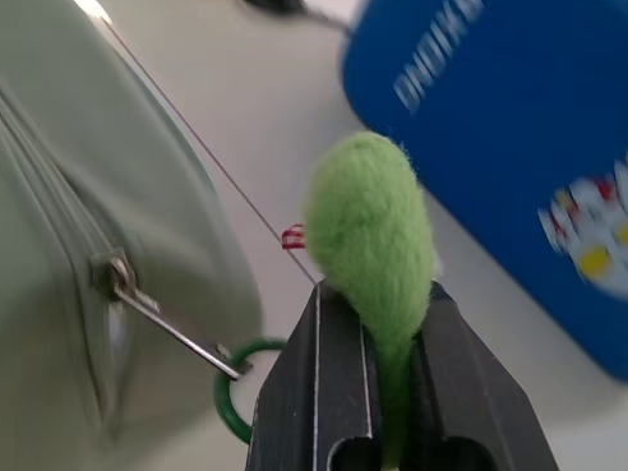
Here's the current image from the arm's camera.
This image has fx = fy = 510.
| the spot at pixel 370,213 depth estimate | 72 millimeters |
| the green plush keychain near 370,221 distance from viewpoint | 71 millimeters |
| camera-to-spot at pixel 374,239 distance | 71 millimeters |
| depth at the spot at pixel 377,346 | 68 millimeters |
| depth of the spot at pixel 370,153 | 77 millimeters |
| estimated depth of the spot at pixel 338,211 | 74 millimeters |
